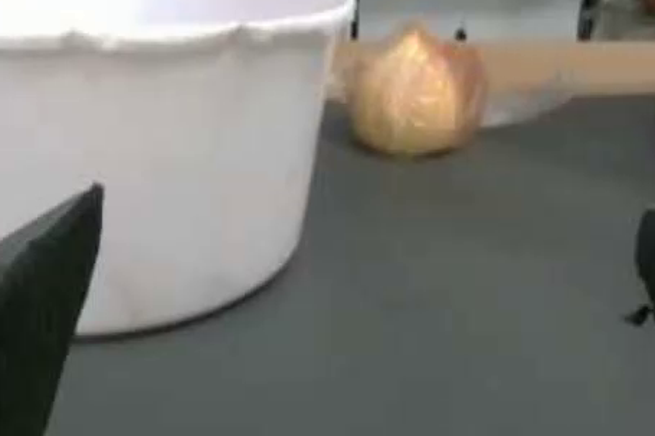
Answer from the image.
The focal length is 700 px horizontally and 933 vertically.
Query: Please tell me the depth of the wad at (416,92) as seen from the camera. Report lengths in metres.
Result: It's about 0.446 m away.
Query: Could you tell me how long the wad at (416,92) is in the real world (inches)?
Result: Roughly 3.9 in.
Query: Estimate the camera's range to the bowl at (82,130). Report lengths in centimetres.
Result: Estimated at 23.1 cm.
